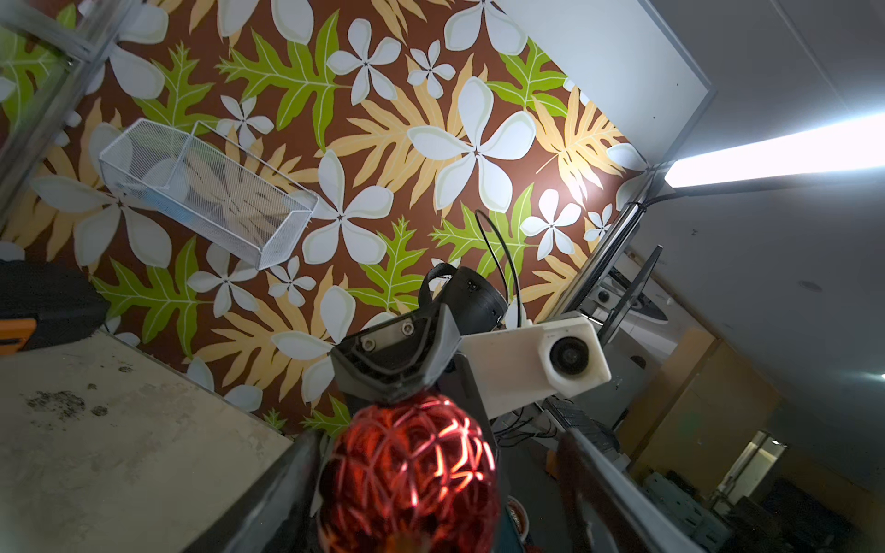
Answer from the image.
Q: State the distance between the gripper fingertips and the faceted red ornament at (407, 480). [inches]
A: 0.6 inches
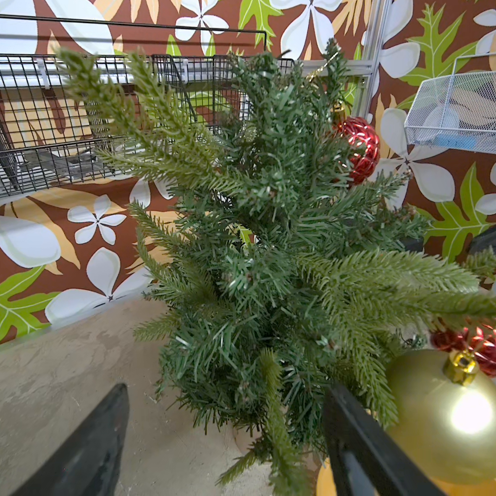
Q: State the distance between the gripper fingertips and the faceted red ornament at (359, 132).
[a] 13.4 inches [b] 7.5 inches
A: [b]
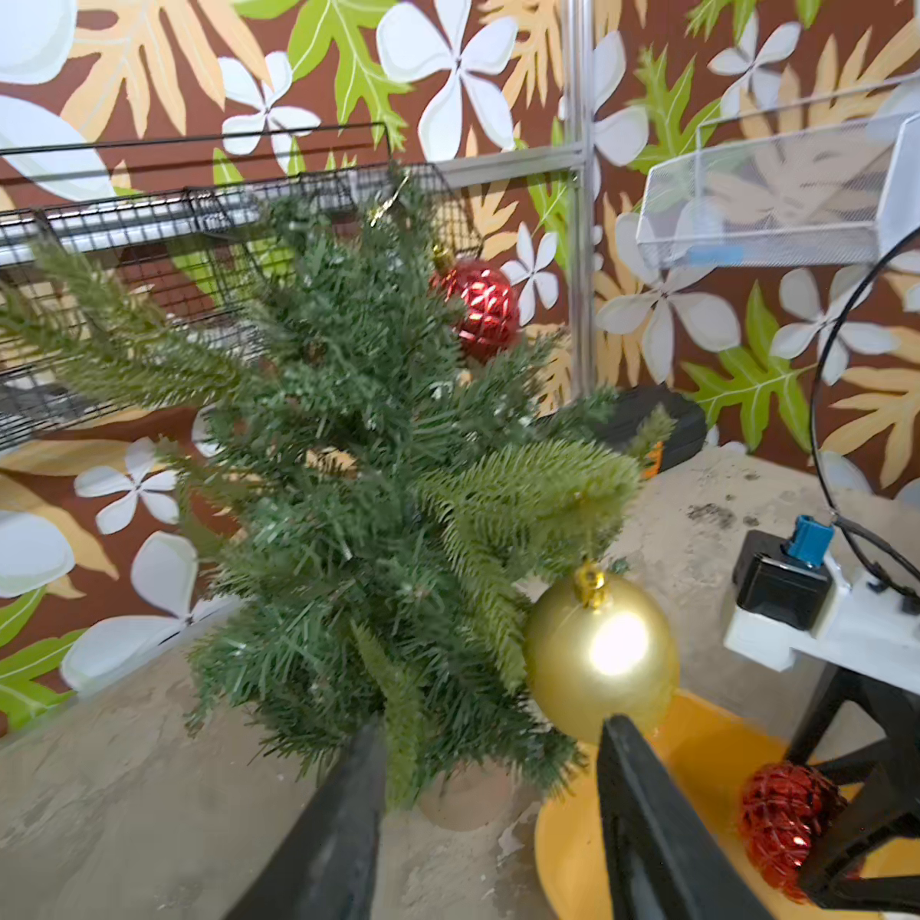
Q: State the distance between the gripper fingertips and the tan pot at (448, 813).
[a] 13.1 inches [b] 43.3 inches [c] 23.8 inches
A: [a]
